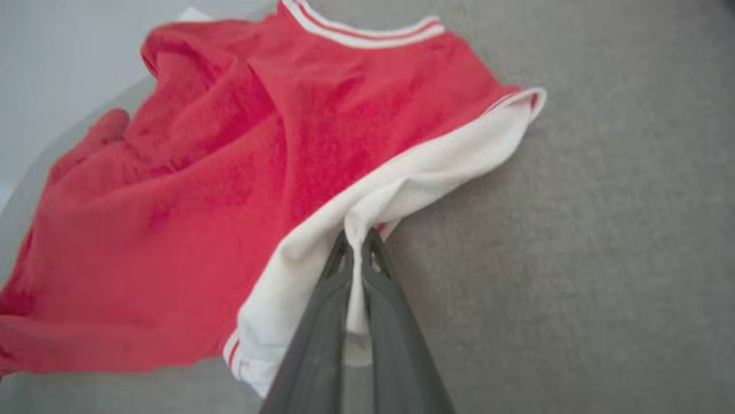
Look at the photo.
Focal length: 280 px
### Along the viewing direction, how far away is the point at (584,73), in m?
0.128m

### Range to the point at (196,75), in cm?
20.3cm

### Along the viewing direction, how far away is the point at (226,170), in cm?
17.6cm

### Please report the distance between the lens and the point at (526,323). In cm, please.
10.6cm

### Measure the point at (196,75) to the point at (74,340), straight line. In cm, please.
21.3cm

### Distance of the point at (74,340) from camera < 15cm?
no

